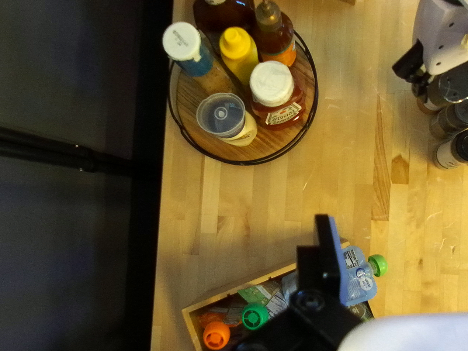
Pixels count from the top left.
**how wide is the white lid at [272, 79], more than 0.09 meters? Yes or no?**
No

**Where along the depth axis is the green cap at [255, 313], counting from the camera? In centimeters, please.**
The camera is 48.5 centimeters from the green cap at [255, 313].

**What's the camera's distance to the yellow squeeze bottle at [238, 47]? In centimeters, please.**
48.2 centimeters from the camera.

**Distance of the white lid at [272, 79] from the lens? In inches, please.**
Looks like 18.5 inches.

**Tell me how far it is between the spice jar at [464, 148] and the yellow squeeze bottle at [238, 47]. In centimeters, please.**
They're about 32.4 centimeters apart.

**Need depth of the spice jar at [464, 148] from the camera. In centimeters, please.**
Depth: 51.7 centimeters.

